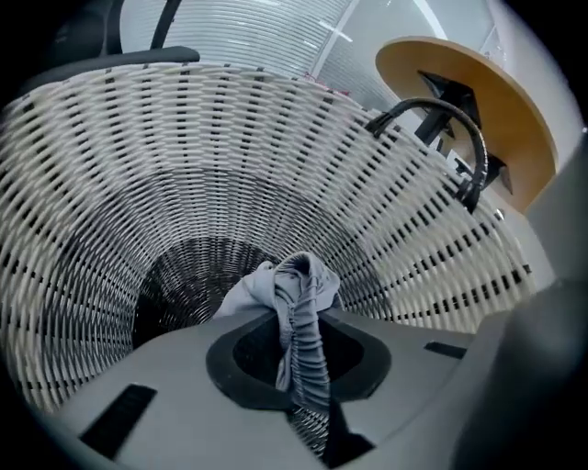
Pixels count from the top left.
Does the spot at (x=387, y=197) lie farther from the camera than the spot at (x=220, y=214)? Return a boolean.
False
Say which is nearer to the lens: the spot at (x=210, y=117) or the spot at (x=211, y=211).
The spot at (x=210, y=117) sits closer.
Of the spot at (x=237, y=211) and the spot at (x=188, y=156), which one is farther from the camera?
That would be the spot at (x=237, y=211).
